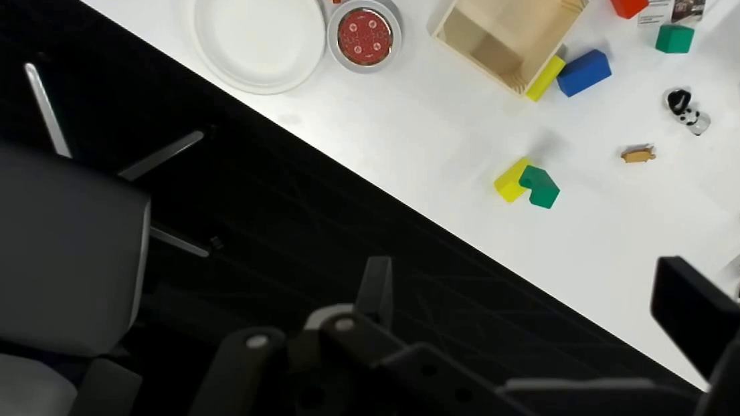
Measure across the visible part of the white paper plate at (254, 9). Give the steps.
Real size: about 14.8 cm
Edge pixels: (189, 30), (324, 30)
Size in pixels = 324 - 189 = 135 px
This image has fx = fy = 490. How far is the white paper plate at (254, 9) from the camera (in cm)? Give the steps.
Distance = focal length * real size / size in pixels = 490 * 14.8 / 135 = 53.7 cm
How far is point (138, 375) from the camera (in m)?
0.82
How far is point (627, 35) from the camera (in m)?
0.62
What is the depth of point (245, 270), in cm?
158.0
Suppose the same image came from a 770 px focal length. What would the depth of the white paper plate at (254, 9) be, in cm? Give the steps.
Distance = focal length * real size / size in pixels = 770 * 14.8 / 135 = 84.4 cm
